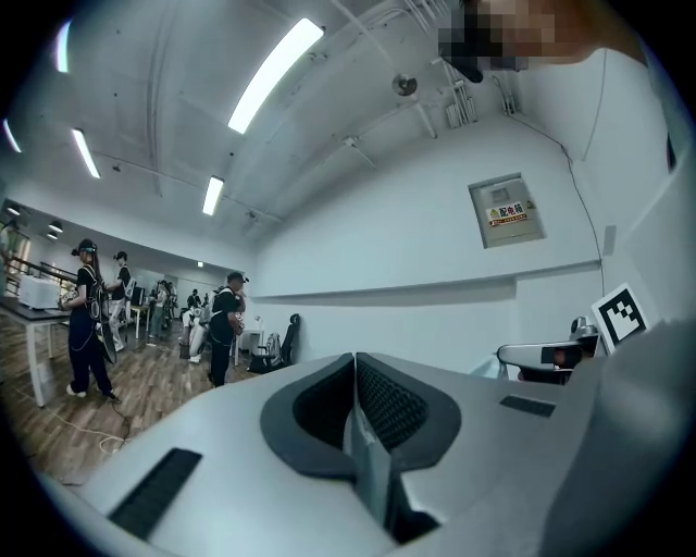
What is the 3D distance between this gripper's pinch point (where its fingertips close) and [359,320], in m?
1.60

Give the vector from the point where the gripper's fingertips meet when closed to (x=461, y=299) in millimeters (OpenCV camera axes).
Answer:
(833, 129, 999)

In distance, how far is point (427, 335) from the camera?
1.21 m

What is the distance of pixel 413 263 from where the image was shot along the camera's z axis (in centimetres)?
127.5

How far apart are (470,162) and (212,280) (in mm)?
6809

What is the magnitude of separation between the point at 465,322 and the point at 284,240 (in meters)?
2.94

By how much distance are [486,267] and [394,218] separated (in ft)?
2.96

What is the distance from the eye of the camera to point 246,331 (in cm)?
278.3

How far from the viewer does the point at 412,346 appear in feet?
4.14

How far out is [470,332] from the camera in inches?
39.86

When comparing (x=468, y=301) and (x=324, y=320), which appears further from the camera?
(x=324, y=320)

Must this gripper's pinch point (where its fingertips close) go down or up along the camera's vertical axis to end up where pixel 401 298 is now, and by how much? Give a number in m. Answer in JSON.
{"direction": "down", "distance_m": 0.151}

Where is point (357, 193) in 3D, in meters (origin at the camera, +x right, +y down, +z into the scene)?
(0.075, -1.022, 1.896)

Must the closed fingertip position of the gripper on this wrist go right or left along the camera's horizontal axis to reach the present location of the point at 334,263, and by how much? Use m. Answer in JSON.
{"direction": "left", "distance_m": 0.200}

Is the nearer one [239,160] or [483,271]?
[483,271]

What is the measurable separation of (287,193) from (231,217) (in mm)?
1950

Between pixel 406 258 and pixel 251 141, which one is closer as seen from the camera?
pixel 406 258

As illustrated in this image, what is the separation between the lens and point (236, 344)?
2606mm

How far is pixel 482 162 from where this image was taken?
3.321 feet

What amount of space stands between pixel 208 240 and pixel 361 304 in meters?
3.86

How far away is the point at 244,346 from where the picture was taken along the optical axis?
333.5 centimetres

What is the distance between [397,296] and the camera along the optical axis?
1.46m

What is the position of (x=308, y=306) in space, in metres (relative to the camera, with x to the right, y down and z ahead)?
(-0.604, 0.428, 2.249)

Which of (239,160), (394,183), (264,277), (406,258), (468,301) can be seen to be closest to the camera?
(468,301)

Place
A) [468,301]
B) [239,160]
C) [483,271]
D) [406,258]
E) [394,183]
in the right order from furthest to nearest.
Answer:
[239,160], [394,183], [406,258], [468,301], [483,271]

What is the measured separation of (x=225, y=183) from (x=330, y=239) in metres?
2.25

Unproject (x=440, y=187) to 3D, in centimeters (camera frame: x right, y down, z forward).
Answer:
(78.8, -77.6, 123.6)
